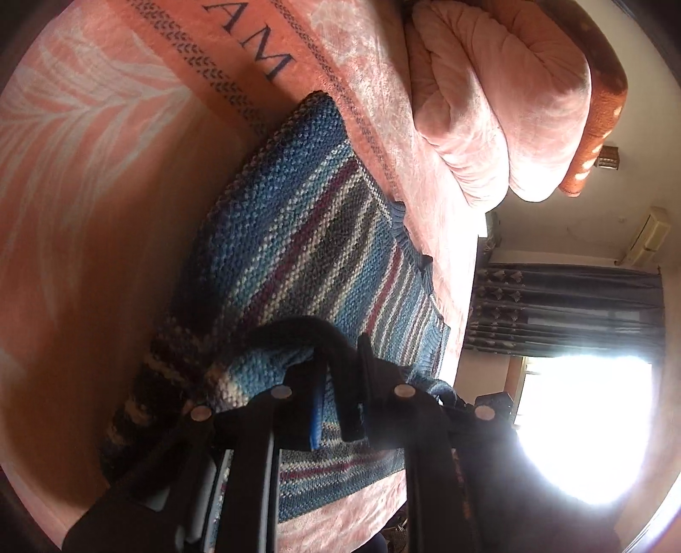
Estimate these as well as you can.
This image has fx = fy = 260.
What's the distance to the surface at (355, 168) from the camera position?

18.0 cm

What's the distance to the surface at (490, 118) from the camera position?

34.2 cm

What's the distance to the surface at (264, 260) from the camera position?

13.3 cm

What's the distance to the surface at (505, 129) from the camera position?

35.8 cm

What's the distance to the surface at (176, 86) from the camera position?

8.8 cm

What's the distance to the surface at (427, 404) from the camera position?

7.3 cm

